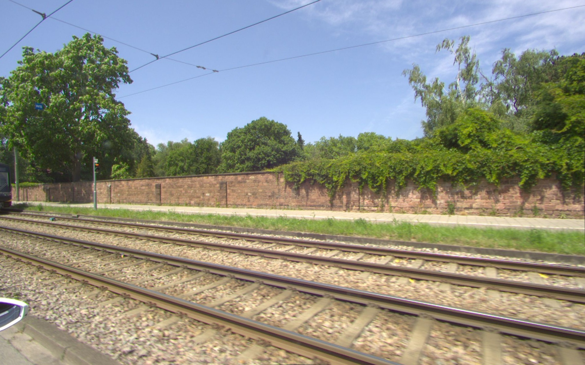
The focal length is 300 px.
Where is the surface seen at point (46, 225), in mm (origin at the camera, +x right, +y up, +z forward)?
(-11044, -1601, 13385)

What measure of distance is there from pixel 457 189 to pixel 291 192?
7.97 metres

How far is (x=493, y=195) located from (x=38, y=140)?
34.9 meters

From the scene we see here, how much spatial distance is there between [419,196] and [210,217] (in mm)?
8921

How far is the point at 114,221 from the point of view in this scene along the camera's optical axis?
1385 cm

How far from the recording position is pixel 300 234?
906cm

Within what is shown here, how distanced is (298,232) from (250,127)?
61.9 meters

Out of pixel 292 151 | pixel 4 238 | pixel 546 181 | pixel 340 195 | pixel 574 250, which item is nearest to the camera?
pixel 574 250

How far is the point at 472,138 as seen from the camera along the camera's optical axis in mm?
12192

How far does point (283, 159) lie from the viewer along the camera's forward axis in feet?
222

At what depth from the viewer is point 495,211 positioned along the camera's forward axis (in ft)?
38.1

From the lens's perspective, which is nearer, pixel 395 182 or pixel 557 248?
pixel 557 248

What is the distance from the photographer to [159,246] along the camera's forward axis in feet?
27.5

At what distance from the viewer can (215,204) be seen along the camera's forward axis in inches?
771

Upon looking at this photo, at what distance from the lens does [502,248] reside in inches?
255

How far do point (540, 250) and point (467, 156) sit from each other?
6.54 meters

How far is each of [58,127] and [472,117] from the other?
34.8 meters

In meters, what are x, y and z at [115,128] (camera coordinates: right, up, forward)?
(-20.27, 6.53, 34.14)

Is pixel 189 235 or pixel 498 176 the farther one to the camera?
pixel 498 176

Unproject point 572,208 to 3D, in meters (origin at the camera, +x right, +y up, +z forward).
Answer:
(9.85, -0.70, 10.52)

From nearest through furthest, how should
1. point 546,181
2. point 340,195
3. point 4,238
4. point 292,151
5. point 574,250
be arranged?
point 574,250 < point 4,238 < point 546,181 < point 340,195 < point 292,151

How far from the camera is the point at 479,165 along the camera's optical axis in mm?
11614

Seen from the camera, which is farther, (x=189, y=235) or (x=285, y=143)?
(x=285, y=143)
